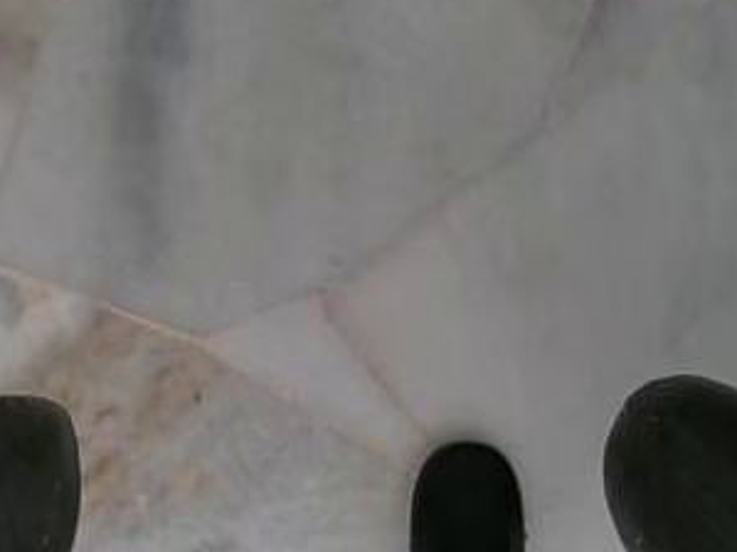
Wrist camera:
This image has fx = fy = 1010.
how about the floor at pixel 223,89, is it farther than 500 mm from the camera Yes
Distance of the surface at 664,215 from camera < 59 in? Yes
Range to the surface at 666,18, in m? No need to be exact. 0.67 m
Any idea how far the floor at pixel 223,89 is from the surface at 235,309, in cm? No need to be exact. 15 cm
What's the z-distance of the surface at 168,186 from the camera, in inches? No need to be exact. 27 in
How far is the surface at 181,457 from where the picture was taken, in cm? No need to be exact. 66 cm
